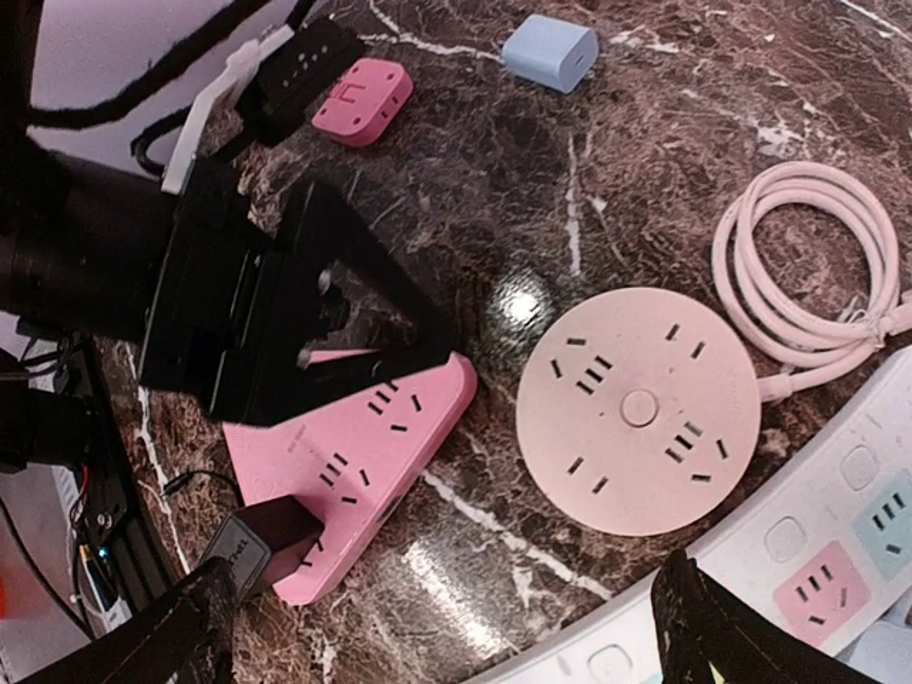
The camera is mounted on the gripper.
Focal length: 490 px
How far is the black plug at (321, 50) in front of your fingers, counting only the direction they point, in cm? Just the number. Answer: 12.2
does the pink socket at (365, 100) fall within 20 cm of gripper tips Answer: no
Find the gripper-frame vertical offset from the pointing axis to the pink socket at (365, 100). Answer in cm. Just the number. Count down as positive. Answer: -10.6
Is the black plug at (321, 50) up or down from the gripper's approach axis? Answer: up
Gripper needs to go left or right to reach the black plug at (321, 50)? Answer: left
